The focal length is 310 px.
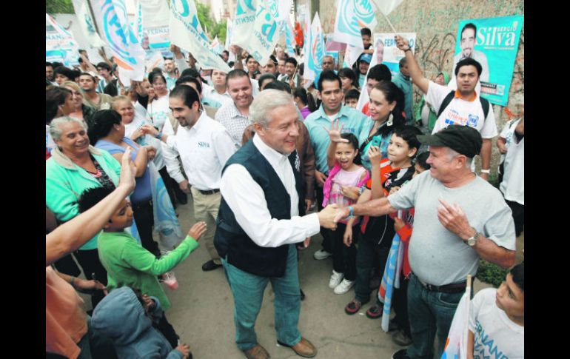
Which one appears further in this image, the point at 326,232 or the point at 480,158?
the point at 480,158

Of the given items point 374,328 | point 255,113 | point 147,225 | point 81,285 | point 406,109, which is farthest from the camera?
point 406,109

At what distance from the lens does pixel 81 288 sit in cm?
244

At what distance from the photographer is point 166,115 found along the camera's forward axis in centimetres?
525

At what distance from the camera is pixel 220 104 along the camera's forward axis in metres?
5.59

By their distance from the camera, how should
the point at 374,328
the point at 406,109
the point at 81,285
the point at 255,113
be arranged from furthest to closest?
the point at 406,109
the point at 374,328
the point at 81,285
the point at 255,113

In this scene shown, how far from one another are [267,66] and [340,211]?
7.11m

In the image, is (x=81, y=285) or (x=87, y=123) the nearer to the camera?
(x=81, y=285)

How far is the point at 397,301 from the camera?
110 inches

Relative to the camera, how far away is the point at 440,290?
202cm

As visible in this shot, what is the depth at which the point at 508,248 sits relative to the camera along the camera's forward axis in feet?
5.66

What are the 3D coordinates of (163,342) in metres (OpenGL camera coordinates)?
(-0.82, -1.09, -2.11)

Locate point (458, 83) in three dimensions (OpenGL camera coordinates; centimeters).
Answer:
(192, 106, -348)

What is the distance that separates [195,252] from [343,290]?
2109 mm

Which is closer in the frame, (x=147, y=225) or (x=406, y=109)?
(x=147, y=225)

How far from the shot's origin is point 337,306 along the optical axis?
10.8 feet

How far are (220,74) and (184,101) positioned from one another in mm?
2748

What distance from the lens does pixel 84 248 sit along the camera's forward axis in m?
2.74

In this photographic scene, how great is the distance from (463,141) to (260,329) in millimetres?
2466

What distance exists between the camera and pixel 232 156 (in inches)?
82.6

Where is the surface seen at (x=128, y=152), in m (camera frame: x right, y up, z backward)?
(-0.95, 0.17, -1.90)

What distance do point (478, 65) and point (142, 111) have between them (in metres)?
4.74

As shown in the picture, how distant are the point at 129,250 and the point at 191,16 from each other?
134 inches
